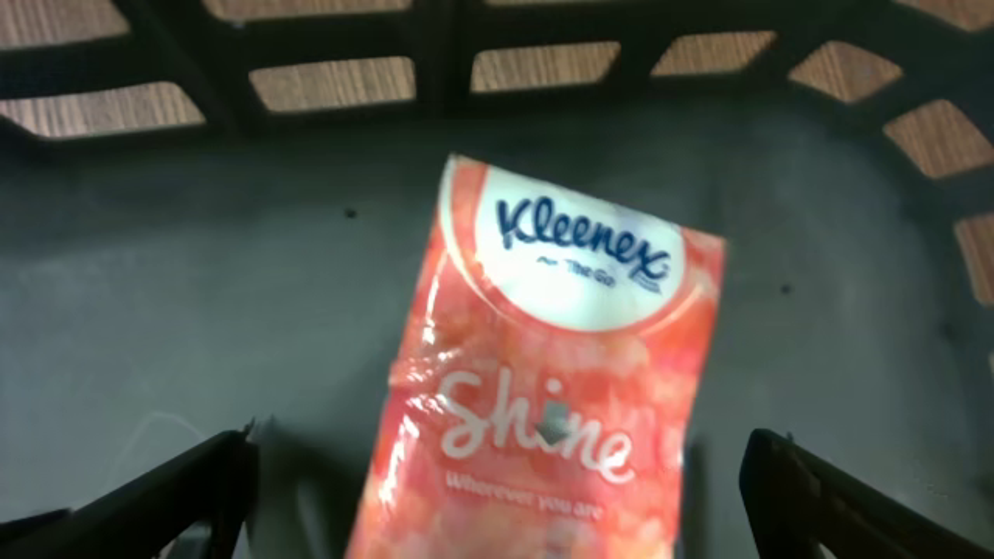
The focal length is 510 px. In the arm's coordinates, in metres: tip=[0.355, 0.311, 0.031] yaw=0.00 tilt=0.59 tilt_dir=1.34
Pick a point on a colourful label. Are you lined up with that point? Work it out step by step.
Colourful label: at (550, 362)
Spot straight below the gripper: (492, 458)
Gap right in the picture ≈ 0.007 m
Gap up in the picture ≈ 0.019 m
Picture right, in the arm's axes = (cos(yaw), sin(yaw)) = (cos(0.00), sin(0.00)) = (1.000, 0.000)
Picture up, in the arm's axes = (-sin(yaw), cos(yaw)) = (0.000, 1.000)
Move = gap right × picture right + gap up × picture up = 0.007 × (1.000, 0.000) + 0.019 × (0.000, 1.000) = (0.007, 0.019) m
New position = tip + move = (0.355, 0.311) + (0.007, 0.019) = (0.362, 0.330) m
Distance to move = √(0.007² + 0.019²) = 0.02025 m
Lined up (within 0.02 m)? 0.02025 ≥ 0.02, so no
